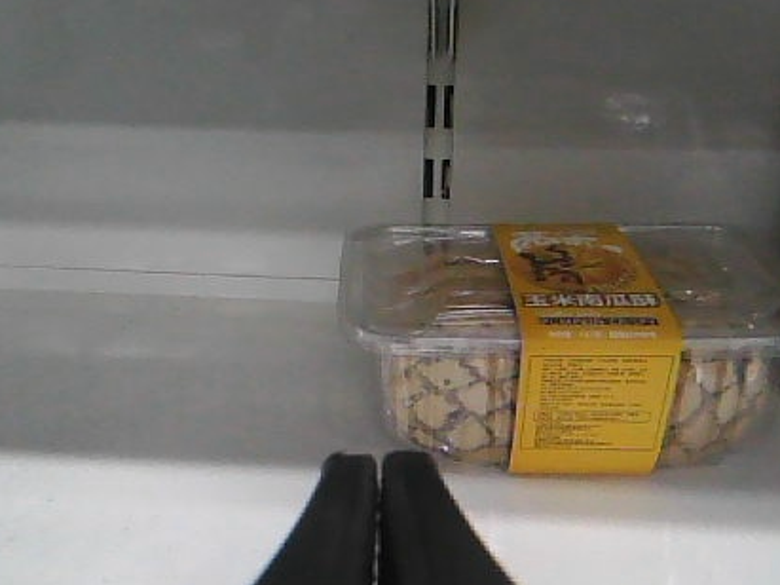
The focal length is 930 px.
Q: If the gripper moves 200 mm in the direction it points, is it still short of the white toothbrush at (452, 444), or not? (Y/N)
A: The camera can't see the white toothbrush from here.
Q: Where in the image can you see the yellow label?
A: (575, 344)
